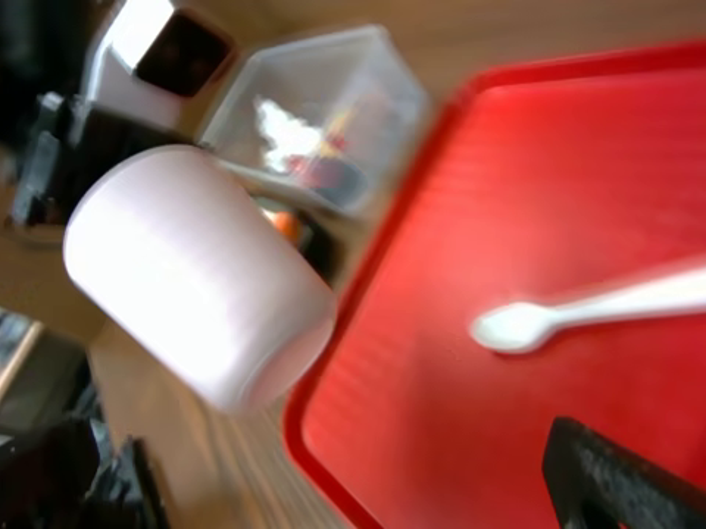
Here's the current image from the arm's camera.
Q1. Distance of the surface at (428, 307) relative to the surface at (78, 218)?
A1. Approx. 29.4 centimeters

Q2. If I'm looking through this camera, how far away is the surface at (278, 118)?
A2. Approx. 62.9 centimeters

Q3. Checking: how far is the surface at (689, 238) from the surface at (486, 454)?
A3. Approx. 18.1 centimeters

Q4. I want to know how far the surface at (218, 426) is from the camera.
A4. Approx. 53.2 centimeters

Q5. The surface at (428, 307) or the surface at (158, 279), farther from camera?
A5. The surface at (428, 307)

